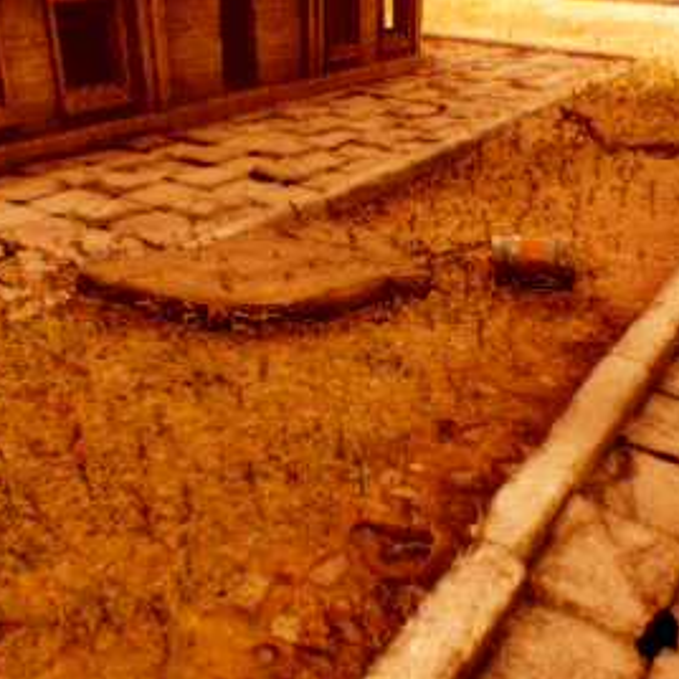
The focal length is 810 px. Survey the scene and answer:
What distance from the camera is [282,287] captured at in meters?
7.55

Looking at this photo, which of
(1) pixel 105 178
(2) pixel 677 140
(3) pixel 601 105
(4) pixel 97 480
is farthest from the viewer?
(3) pixel 601 105

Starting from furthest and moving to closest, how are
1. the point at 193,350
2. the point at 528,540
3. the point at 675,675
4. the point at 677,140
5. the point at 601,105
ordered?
the point at 601,105 → the point at 677,140 → the point at 193,350 → the point at 528,540 → the point at 675,675

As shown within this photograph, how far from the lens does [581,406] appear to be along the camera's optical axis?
5693 mm

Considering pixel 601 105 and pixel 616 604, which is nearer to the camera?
pixel 616 604

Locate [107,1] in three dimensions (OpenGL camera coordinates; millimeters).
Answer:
(-3943, 5866, -14313)

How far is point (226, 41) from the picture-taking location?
2033cm

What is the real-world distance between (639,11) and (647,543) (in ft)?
97.6

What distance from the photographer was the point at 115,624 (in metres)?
3.95

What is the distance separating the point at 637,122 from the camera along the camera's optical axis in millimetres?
15688

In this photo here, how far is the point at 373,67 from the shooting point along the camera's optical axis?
68.3ft

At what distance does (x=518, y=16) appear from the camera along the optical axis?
30238 mm

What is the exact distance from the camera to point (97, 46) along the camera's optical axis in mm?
15825

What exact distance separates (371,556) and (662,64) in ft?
79.3

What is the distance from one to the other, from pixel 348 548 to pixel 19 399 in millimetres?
2962

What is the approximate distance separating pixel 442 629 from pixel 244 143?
12.3 metres

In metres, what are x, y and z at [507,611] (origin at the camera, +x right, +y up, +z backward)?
(0.89, -1.41, -4.19)

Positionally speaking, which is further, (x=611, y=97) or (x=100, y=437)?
(x=611, y=97)

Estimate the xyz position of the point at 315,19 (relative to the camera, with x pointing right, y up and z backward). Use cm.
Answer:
(-48, 738, -1858)

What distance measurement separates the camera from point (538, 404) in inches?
238

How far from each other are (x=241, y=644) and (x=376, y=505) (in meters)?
1.24

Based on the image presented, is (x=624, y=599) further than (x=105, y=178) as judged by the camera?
No

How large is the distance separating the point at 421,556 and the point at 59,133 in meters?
11.8
